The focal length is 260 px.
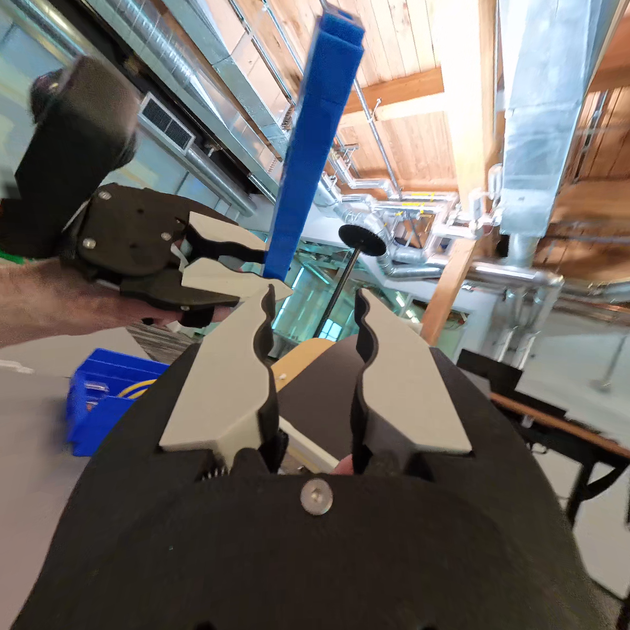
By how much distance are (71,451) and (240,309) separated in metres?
0.481

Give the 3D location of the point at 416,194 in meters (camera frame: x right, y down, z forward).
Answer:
(1.191, -1.410, 3.100)

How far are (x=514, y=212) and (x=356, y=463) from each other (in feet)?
8.284

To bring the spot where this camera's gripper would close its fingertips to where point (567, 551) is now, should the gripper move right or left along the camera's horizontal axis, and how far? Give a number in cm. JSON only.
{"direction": "right", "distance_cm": 4.4}

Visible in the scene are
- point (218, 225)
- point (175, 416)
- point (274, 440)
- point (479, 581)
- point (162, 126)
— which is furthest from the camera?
point (162, 126)

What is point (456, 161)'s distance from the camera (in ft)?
7.213

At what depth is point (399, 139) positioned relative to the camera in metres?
2.972

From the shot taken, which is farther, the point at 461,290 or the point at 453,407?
the point at 461,290

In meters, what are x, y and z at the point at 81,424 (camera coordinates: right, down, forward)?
(-0.332, 0.156, 0.377)

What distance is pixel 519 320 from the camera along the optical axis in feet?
11.539

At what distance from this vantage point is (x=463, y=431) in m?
0.066

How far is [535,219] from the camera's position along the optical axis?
201.3cm

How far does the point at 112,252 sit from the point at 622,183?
11.898 ft

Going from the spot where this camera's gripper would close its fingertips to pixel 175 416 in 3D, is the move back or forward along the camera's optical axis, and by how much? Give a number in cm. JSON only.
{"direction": "back", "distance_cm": 8.4}

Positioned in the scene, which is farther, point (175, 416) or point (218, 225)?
point (218, 225)

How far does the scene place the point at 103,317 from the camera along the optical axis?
0.185 meters

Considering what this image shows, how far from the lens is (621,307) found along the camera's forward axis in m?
2.896

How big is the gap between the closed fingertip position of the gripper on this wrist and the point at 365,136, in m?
3.686

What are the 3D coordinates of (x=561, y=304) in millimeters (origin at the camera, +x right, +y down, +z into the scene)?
(3206, -143, 3441)

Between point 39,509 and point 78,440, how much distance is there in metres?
0.098

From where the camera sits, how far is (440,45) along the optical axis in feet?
5.048

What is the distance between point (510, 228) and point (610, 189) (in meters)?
0.986

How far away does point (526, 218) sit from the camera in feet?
6.740

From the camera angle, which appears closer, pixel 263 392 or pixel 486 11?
pixel 263 392

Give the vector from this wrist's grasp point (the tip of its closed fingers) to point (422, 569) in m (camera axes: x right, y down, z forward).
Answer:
(0.016, 0.055, -0.111)

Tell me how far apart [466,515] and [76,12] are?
217.25 inches

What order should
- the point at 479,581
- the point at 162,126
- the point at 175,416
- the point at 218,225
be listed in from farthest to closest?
the point at 162,126, the point at 218,225, the point at 175,416, the point at 479,581
